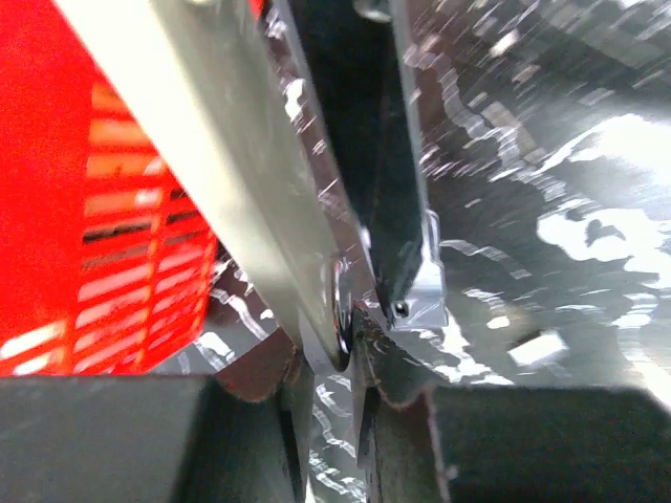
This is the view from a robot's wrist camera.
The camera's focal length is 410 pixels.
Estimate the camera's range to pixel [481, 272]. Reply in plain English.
Close to 21.3 cm.

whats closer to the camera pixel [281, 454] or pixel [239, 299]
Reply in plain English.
Pixel [281, 454] is closer to the camera.

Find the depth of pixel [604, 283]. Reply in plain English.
Estimated at 18.8 cm.

